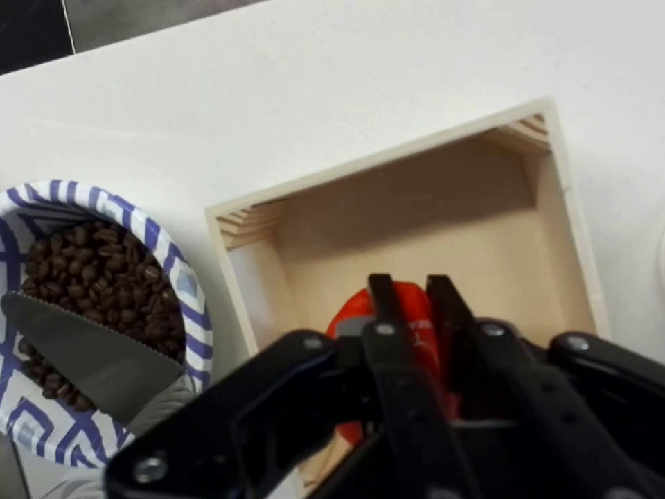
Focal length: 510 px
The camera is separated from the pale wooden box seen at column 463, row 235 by 9.5 inches.
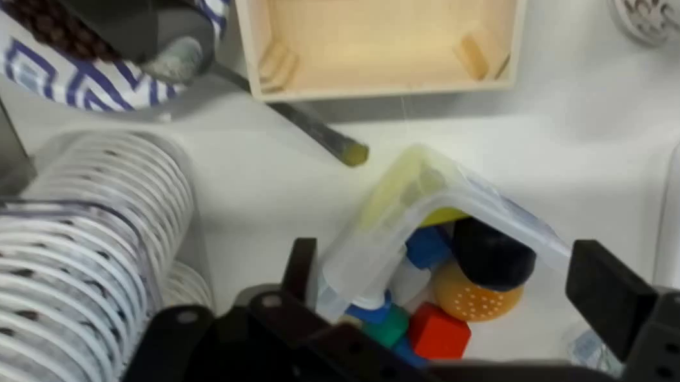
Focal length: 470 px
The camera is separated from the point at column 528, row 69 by 11.6 inches.
